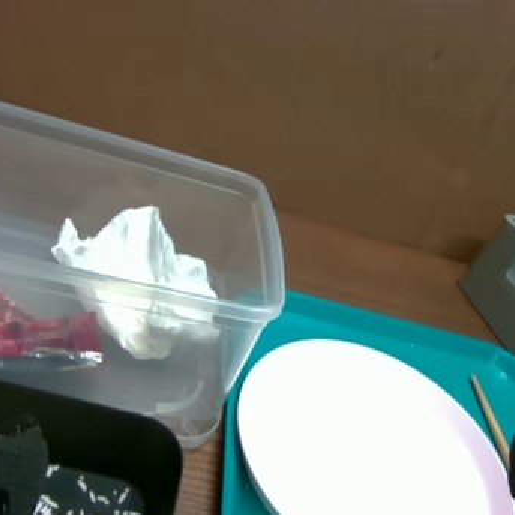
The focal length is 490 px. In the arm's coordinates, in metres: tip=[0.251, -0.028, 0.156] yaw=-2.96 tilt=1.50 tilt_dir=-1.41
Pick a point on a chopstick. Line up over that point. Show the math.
Chopstick: at (478, 388)
Spot straight below the gripper: below the image
Error right in the image: about 0.242 m
Error up in the image: about 0.259 m
Image right, in the arm's axes = (cos(yaw), sin(yaw)) = (cos(-2.96), sin(-2.96)) = (-0.984, -0.181)
Image up, in the arm's axes = (-sin(yaw), cos(yaw)) = (0.181, -0.984)
Move = error right * image right + error up * image up = 0.242 * (-0.984, -0.181) + 0.259 * (0.181, -0.984) = (-0.191, -0.299) m
Goal = tip + move = (0.251, -0.028) + (-0.191, -0.299) = (0.060, -0.327) m
Length of the move = sqrt((-0.191)^2 + (-0.299)^2) = 0.355 m
Lined up before the move (within 0.02 m)? 0.355 >= 0.02, so no
